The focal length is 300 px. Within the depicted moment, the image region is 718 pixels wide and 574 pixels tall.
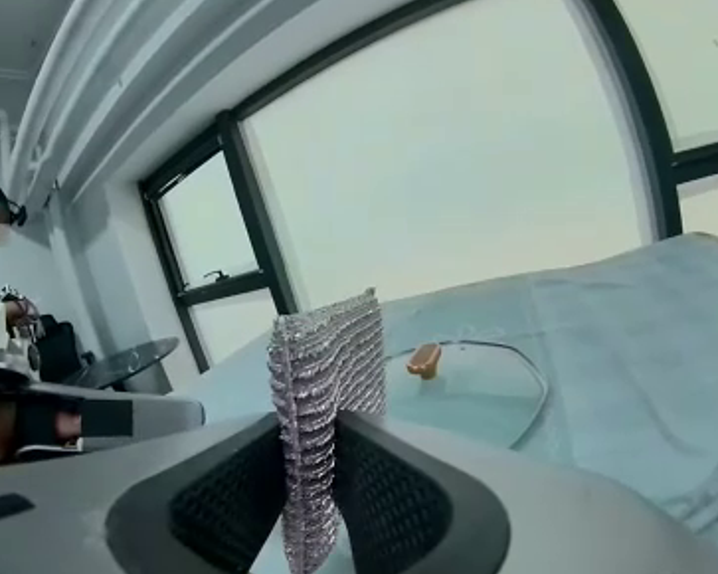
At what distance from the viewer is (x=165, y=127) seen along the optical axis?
1.198 meters

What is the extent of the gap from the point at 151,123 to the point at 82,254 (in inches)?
57.32

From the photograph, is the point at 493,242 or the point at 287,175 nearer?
the point at 493,242

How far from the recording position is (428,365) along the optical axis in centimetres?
39.3

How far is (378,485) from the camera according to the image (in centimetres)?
8.1

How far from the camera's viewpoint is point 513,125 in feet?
3.290

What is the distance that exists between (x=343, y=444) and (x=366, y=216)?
1.284 m

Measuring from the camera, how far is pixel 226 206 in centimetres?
158.6

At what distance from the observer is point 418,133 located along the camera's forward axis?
113.6cm

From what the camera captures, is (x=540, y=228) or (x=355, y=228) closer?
(x=540, y=228)

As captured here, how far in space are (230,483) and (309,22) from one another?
52.24 inches

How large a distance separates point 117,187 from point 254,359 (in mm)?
1794

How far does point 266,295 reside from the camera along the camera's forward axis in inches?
64.58

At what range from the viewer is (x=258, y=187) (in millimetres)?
1440

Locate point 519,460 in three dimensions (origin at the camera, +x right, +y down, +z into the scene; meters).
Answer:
(0.044, 0.046, 0.071)

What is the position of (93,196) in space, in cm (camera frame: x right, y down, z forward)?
(-189.2, -64.0, 157.5)

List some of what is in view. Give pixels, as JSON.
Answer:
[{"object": "silvery mesh scrubbing cloth", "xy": [325, 398]}]

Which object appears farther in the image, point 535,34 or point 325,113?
point 325,113
